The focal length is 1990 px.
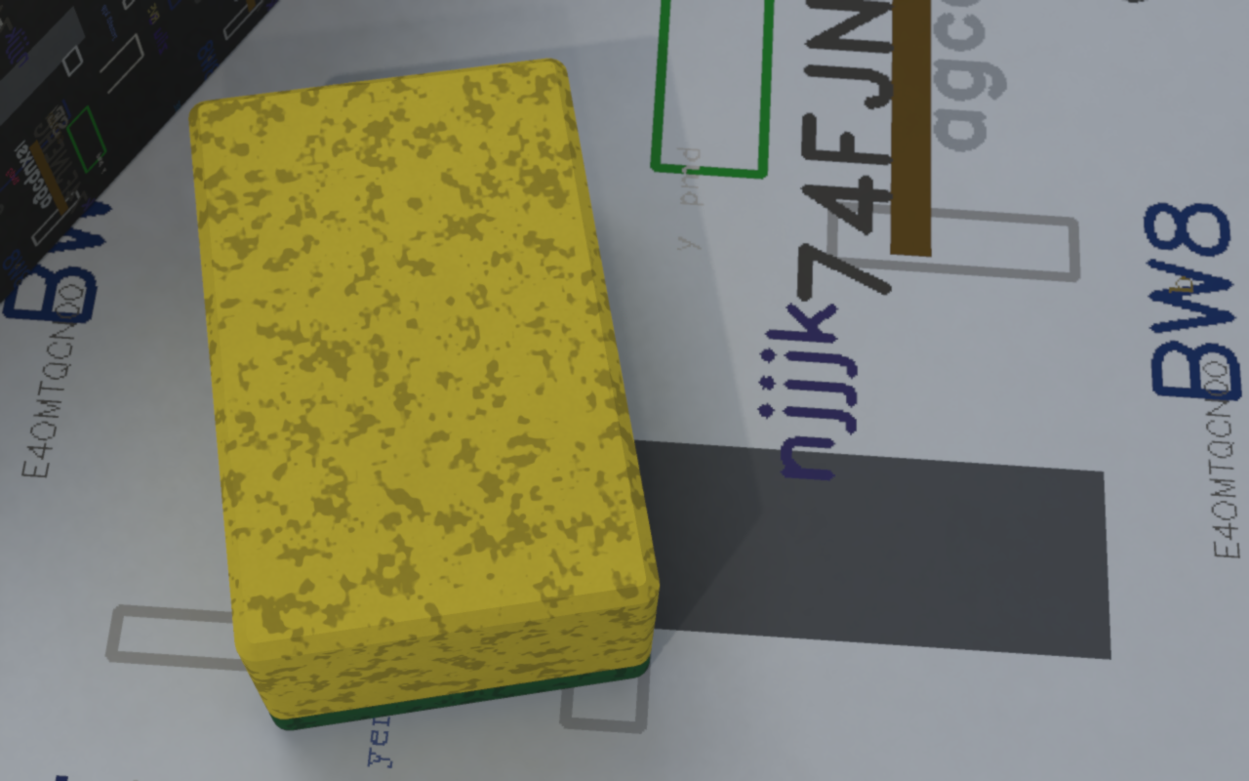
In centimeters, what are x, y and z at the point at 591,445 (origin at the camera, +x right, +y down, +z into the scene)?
(-0.5, 0.8, 29.0)

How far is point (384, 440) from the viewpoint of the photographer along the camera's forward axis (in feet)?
0.951

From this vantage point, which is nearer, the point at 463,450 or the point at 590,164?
the point at 463,450

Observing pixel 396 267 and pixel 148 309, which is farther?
pixel 148 309

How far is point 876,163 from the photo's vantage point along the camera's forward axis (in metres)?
0.359

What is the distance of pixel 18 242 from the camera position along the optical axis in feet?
1.102

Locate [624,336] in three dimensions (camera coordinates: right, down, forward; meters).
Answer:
(0.000, -0.009, 0.343)

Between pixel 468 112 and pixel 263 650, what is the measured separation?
0.300ft

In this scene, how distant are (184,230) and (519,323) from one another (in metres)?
0.082

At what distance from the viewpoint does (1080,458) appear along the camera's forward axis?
336 mm

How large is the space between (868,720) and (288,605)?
0.316ft

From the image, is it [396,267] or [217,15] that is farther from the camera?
[217,15]

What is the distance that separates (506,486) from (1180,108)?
157mm

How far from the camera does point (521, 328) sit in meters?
0.298

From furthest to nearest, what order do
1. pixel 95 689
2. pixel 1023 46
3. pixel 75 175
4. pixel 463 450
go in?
pixel 1023 46, pixel 75 175, pixel 95 689, pixel 463 450

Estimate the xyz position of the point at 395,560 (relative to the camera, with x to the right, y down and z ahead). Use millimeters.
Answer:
(-32, 24, 282)

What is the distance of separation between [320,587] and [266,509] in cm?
1.4

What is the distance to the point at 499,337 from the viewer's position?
297mm

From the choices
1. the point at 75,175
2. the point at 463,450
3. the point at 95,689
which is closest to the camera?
the point at 463,450

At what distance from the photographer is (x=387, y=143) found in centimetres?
31.1

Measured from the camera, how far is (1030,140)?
36.2 cm

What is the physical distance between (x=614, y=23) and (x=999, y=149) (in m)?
0.075

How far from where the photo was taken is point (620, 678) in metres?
0.316
